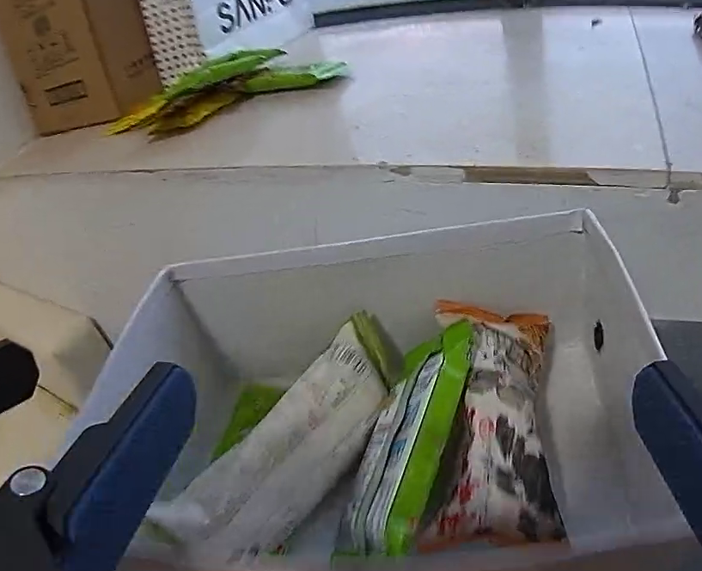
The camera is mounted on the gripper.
Input: What's the depth to point x=585, y=420?
Options: 306mm | 620mm
Output: 306mm
Input: Distance, point x=167, y=308 to point x=466, y=248?
Options: 331mm | 204mm
Output: 204mm
Input: How far from point x=585, y=420 is point x=471, y=49?
Options: 1447mm | 458mm | 814mm
Output: 458mm
Input: Please tell me the depth of point x=30, y=214 as seen from the camera.
Options: 441mm | 675mm
Output: 675mm
Input: Between point x=660, y=534 and point x=656, y=189, what's the distance?
Options: 333mm | 165mm | 234mm
Output: 234mm
